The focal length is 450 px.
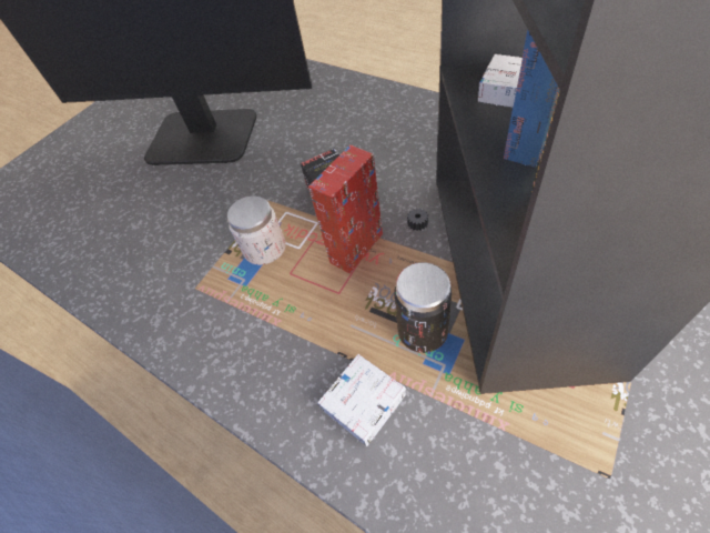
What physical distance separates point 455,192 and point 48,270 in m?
0.737

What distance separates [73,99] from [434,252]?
798 mm

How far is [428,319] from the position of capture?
0.546 metres

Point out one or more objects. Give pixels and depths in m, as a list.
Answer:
- jar (423, 307): 0.529 m
- box (362, 399): 0.573 m
- gear (417, 219): 0.749 m

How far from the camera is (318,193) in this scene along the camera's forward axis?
595 mm

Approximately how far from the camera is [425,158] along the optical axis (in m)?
0.859

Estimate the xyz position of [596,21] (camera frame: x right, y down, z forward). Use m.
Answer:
(0.108, -0.110, 0.203)

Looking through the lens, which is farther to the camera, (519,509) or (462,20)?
(462,20)

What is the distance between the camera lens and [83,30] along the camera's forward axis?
0.800 metres

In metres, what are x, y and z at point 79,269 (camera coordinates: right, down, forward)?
(-0.489, 0.005, 0.801)

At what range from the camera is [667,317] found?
434 mm

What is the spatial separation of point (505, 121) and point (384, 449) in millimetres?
429

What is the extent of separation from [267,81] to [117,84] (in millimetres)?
305

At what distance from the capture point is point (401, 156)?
2.856ft

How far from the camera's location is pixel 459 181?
31.44 inches

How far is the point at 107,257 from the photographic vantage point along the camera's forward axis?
2.657 ft

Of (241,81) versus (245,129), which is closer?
(241,81)

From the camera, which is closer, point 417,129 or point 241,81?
point 241,81
